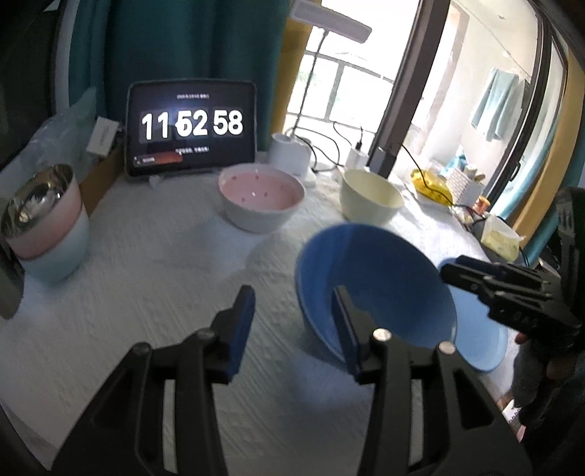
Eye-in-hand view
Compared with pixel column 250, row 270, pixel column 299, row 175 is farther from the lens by 180 mm.
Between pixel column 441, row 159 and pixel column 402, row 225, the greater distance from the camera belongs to pixel column 441, row 159.
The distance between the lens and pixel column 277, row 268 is 270 mm.
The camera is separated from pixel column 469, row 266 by 165 mm.
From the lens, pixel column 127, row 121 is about 265 mm away.
